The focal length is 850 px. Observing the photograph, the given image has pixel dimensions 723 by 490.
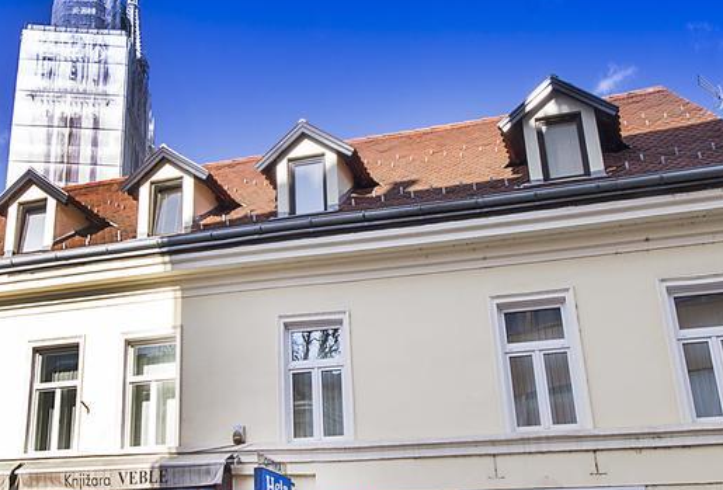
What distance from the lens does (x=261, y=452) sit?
11868 mm

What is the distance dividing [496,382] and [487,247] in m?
1.94

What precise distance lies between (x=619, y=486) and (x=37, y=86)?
152ft

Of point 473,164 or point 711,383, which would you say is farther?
point 473,164

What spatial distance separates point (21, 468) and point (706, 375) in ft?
32.4

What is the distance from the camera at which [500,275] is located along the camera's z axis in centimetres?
1240

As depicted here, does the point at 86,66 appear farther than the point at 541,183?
Yes

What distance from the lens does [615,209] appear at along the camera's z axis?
39.7 ft

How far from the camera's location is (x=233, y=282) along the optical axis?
13173mm

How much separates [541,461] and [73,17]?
53539mm

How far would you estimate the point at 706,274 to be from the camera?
11.9 m

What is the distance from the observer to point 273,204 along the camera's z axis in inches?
584

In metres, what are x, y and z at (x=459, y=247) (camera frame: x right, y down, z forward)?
(1.36, 0.05, 12.56)

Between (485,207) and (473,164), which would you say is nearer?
(485,207)

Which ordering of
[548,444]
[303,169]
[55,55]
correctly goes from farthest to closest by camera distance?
[55,55] → [303,169] → [548,444]

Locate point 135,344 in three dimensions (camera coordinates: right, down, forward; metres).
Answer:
(-3.68, 1.62, 13.37)

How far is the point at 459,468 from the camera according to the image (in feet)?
37.3

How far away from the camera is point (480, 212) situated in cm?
1244

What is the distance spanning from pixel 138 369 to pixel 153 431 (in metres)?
1.08

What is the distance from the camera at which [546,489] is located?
1108 centimetres

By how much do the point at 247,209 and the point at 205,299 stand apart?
2224mm

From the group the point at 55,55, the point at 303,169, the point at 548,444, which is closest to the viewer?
the point at 548,444

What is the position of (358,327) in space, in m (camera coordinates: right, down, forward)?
(-0.06, 1.22, 12.55)
